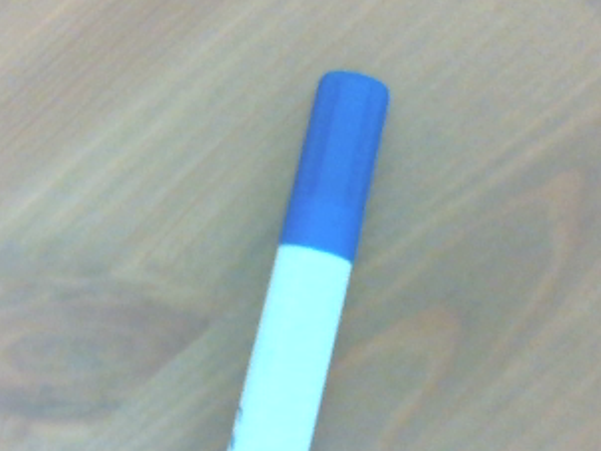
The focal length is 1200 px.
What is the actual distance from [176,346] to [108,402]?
0.059 ft

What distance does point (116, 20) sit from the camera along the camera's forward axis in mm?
262

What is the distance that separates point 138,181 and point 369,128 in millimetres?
50

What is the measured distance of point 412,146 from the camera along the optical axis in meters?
0.26

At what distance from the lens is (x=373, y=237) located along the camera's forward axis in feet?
0.83

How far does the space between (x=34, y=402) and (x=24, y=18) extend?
8.3 centimetres

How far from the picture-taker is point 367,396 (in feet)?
0.81

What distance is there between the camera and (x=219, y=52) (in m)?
0.26

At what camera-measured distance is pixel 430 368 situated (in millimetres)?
248

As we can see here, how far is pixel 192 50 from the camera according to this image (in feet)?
0.86

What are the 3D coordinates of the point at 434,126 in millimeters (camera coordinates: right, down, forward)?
(28, -21, 259)

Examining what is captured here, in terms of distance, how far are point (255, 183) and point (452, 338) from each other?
5.2cm

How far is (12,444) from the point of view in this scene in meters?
0.24

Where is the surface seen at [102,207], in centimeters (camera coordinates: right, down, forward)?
(-4.2, -0.4, 25.4)

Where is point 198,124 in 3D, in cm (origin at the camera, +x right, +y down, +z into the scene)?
(-2.2, -2.2, 25.8)

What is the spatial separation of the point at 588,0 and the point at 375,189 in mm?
62

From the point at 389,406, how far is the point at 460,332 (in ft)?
0.07

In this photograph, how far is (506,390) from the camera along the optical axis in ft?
0.81
